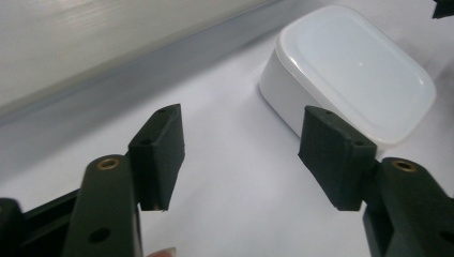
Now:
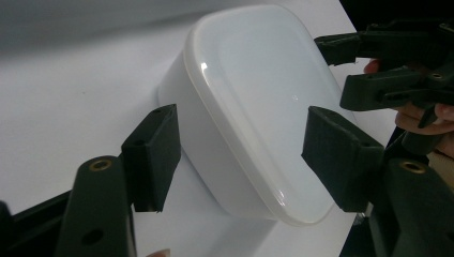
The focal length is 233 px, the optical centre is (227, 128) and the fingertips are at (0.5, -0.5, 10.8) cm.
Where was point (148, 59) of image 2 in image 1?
[247, 68]
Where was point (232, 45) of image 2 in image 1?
[307, 40]
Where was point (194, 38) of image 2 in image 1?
[282, 41]
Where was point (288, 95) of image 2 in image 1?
[356, 63]
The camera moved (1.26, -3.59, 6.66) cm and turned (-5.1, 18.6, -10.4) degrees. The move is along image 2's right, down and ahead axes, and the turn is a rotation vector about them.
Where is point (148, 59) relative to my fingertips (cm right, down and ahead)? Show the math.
Same point in image 1: (247, 68)
Lens distortion: small
Corrected for the turn = (247, 68) rotated by (5.1, -18.6, 10.4) degrees = (183, 42)
Disparity in x = 183 - 148 = 35 px
Pixels from centre = 183 - 227 = -44 px
Depth = (focal length × move right - pixels from centre × move ahead) / disparity = (233 × 1.26 - (-44) × 6.66) / 35 = (293.58 - (-293.04)) / 35 = 586.62 / 35 = 16.8 cm
Right of the camera = (x - centre x) × depth / focal length = (148 - 227) × 16.8 / 233 = -5.7 cm
Down from the camera = (y - centre y) × depth / focal length = (59 - 128) × 16.8 / 233 = -5.0 cm
From the fingertips = (right, down, depth) - fingertips = (-5.7, -5.0, 16.8) - (0.5, -0.5, 10.8) = (-6.2, -4.5, 6.0) cm
Between the fingers? no
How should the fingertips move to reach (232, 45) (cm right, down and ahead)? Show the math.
Same point in image 1: (307, 40)
Lens distortion: small
Corrected for the turn = (307, 40) rotated by (5.1, -18.6, 10.4) degrees = (246, 31)
Disparity in x = 246 - 232 = 14 px
Pixels from centre = 246 - 227 = 19 px
Depth = (focal length × move right - pixels from centre × move ahead) / disparity = (233 × 1.26 - 19 × 6.66) / 14 = (293.58 - 126.54) / 14 = 167.04 / 14 = 11.9 cm
Right of the camera = (x - centre x) × depth / focal length = (232 - 227) × 11.9 / 233 = 0.3 cm
Down from the camera = (y - centre y) × depth / focal length = (45 - 128) × 11.9 / 233 = -4.2 cm
From the fingertips = (right, down, depth) - fingertips = (0.3, -4.2, 11.9) - (0.5, -0.5, 10.8) = (-0.2, -3.7, 1.1) cm
Between the fingers? no
